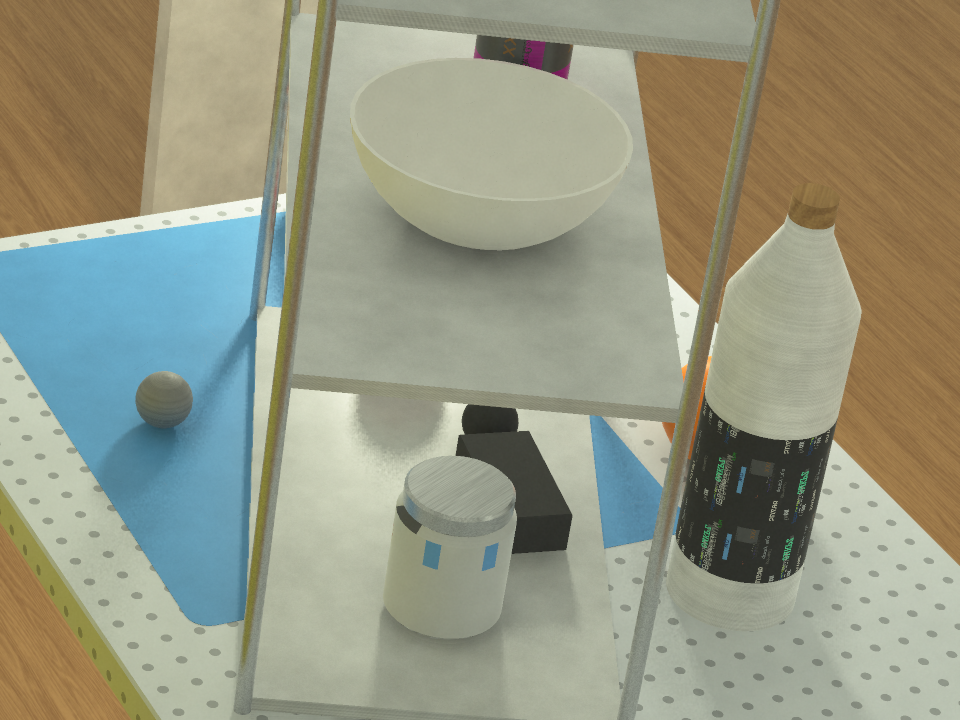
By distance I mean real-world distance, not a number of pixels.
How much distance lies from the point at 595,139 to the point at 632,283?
11.1 centimetres

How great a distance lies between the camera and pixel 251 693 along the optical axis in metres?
2.098

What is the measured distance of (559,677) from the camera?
2.161 m

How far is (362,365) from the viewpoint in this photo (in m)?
1.990

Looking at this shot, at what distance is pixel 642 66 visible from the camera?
470.8 centimetres

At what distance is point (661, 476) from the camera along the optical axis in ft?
7.826

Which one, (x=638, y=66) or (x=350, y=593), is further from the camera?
(x=638, y=66)

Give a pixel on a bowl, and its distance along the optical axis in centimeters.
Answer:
[488, 150], 219.3 centimeters

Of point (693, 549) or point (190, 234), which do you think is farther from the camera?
point (190, 234)

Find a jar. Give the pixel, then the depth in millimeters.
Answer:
[450, 548], 2131 millimeters

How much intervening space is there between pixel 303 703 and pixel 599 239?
347 millimetres

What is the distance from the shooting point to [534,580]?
7.365 ft

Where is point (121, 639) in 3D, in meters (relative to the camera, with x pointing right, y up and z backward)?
(-0.228, -0.178, -2.151)

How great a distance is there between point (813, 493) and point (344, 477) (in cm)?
32.9

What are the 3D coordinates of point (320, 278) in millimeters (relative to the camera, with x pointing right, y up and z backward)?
(-97, 50, -2064)

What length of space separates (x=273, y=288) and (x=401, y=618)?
0.425 meters

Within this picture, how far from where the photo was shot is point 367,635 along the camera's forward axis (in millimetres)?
2171

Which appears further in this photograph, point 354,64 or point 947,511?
point 947,511

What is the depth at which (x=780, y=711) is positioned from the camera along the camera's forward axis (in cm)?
218.0
